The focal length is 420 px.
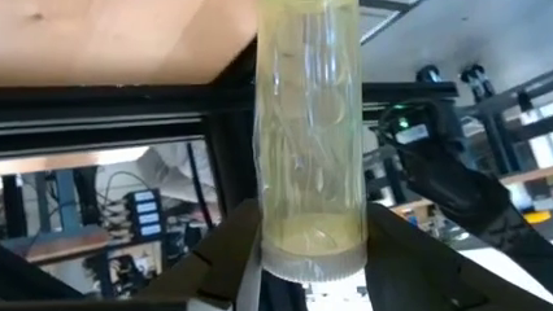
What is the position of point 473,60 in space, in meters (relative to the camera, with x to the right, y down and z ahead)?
(1.503, -0.730, 3.177)

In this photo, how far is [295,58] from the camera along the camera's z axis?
89 mm

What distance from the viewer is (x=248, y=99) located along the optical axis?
11.25 inches

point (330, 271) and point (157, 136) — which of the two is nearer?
point (330, 271)

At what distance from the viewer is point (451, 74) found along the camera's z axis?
135.30 inches

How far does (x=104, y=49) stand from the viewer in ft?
0.706

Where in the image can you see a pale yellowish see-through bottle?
(305, 114)

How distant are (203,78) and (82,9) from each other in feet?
0.377

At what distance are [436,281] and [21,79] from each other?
234 millimetres

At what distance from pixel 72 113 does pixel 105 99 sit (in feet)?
0.071

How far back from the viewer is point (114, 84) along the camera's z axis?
0.260m

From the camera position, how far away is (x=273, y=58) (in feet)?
0.299

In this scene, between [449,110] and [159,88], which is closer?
[159,88]

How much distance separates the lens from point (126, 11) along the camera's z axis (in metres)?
0.187

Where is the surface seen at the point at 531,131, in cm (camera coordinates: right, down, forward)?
(195.5, -18.5, 319.0)

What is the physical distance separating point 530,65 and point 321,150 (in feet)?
12.251

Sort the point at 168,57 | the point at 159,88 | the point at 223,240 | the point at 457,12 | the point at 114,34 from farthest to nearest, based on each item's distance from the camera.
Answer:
1. the point at 457,12
2. the point at 159,88
3. the point at 168,57
4. the point at 114,34
5. the point at 223,240

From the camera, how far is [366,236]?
0.093m
